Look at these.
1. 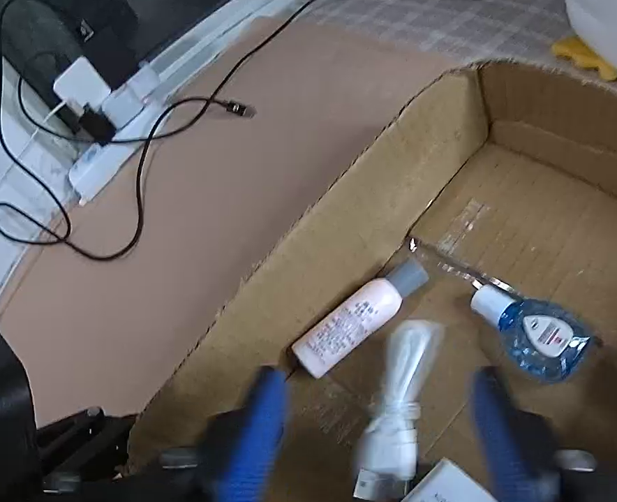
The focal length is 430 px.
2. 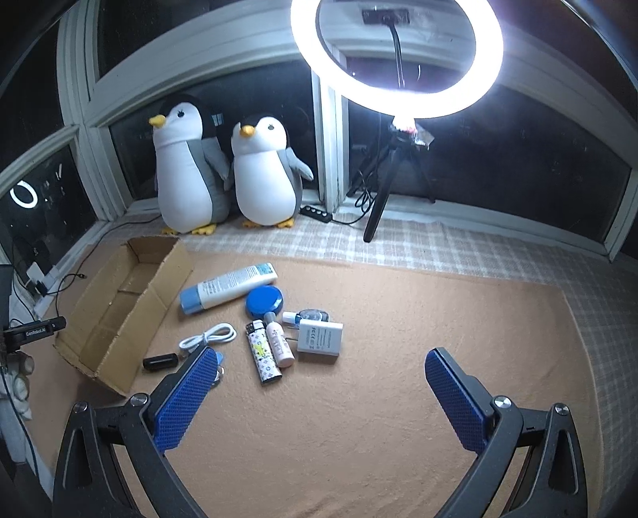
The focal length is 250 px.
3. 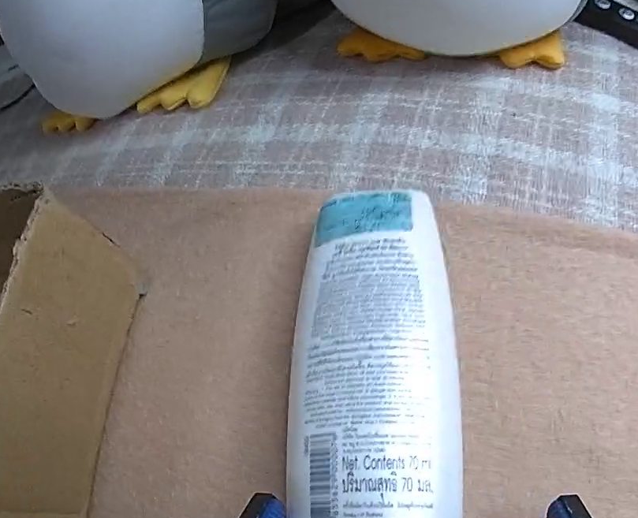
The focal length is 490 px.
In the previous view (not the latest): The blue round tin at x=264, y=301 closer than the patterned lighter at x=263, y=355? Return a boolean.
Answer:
False
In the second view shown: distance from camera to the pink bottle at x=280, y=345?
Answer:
Estimated at 26.3 centimetres.
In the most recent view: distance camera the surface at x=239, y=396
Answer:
15.7 centimetres.
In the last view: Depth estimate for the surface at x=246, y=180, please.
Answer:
That's 20.7 centimetres.
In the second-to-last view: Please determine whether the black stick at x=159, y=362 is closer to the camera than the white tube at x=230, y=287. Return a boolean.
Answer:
True
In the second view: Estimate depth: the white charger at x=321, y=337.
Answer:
About 25.9 centimetres.
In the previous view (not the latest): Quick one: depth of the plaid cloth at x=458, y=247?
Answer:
Maybe 39.6 centimetres.
